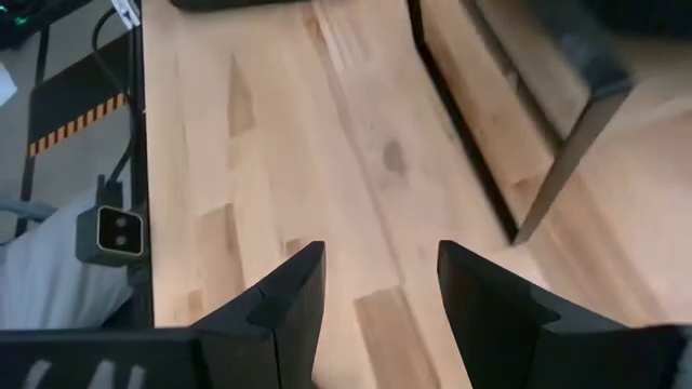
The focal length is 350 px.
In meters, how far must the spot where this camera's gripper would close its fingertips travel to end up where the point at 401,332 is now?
0.162

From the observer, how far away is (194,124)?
375 mm

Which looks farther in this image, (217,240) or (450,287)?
(217,240)

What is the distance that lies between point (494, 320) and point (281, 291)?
4.4 cm

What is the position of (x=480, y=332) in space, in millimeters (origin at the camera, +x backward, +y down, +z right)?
(-78, 31, 29)

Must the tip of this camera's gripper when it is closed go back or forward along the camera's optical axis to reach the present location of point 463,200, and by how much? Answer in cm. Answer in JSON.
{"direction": "forward", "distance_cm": 15.6}

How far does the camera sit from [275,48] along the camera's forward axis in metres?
0.376

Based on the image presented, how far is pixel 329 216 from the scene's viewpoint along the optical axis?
11.50 inches

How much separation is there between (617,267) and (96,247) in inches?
15.32

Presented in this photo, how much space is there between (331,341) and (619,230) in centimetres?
21.3

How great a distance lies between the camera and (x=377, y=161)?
29.6 centimetres

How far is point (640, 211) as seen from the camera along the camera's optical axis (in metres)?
0.230

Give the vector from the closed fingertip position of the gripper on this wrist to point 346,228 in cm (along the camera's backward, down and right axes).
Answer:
(-17.6, 0.9, -1.6)

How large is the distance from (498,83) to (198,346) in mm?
307

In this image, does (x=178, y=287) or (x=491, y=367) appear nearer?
(x=491, y=367)

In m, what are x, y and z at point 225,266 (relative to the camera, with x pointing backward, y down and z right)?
(-0.305, 0.063, -0.112)

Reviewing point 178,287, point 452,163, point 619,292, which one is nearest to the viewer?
point 619,292

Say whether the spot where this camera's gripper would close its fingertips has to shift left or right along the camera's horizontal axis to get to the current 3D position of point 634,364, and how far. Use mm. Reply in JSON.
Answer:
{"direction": "right", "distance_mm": 23}

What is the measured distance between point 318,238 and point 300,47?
8.18 inches

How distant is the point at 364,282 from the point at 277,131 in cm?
16.8

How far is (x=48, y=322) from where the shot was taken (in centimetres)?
35.3

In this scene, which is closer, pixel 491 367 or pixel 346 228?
pixel 491 367

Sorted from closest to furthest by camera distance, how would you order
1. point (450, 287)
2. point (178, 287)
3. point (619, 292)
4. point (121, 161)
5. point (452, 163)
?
point (450, 287) < point (619, 292) < point (452, 163) < point (178, 287) < point (121, 161)

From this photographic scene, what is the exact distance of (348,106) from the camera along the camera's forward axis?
323 millimetres

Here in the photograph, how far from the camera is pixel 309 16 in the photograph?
0.377 m

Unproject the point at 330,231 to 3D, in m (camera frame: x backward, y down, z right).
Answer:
(-0.288, 0.031, -0.019)

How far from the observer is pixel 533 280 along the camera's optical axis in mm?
235
